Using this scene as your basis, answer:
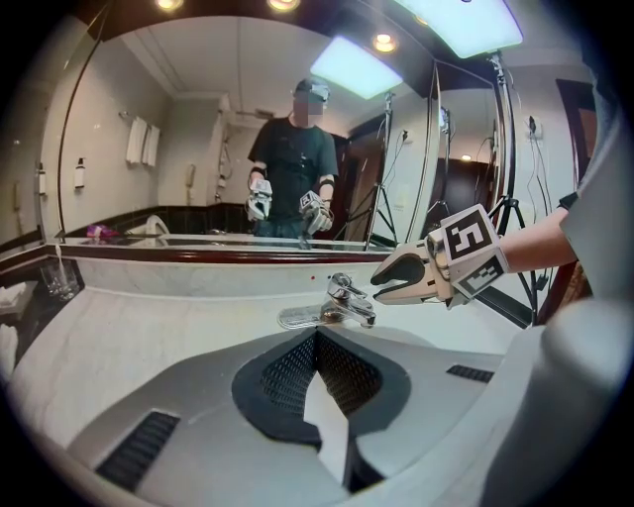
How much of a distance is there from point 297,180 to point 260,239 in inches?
16.55

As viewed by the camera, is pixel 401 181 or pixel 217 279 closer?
pixel 217 279

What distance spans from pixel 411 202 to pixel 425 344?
875mm

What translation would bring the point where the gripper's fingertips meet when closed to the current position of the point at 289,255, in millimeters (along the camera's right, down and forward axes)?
(-70, -42, 263)

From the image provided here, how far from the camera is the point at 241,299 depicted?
1.151 feet

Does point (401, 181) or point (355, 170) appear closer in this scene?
point (401, 181)

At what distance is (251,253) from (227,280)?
91 millimetres

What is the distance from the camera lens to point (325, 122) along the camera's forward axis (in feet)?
4.613

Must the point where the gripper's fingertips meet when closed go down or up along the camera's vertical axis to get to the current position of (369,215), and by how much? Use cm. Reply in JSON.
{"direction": "up", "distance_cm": 26.0}

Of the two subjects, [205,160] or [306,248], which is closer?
[306,248]

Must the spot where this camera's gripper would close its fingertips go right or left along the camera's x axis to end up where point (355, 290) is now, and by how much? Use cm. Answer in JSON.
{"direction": "right", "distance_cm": 7.8}

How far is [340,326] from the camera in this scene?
32.9 centimetres

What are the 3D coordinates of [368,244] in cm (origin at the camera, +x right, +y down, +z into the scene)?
(24.2, -3.3, 65.2)

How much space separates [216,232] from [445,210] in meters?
2.341

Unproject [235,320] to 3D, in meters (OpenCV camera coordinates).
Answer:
(-0.174, 0.152, 0.289)

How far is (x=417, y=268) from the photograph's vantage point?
230 millimetres

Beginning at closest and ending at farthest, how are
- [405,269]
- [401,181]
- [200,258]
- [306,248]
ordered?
[405,269]
[200,258]
[306,248]
[401,181]

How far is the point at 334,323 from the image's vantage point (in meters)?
0.336

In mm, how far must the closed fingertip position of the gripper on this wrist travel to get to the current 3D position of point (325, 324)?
248

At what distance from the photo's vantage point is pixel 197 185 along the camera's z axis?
124.0 centimetres

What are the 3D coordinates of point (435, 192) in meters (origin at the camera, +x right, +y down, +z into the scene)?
(0.728, -0.354, 0.720)

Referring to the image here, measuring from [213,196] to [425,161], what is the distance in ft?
6.998

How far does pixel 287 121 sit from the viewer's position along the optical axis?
2.368ft

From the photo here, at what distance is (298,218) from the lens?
956mm

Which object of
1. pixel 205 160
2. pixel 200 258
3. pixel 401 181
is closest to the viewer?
pixel 200 258

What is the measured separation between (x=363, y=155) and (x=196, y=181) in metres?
1.826

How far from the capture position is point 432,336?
0.310 metres
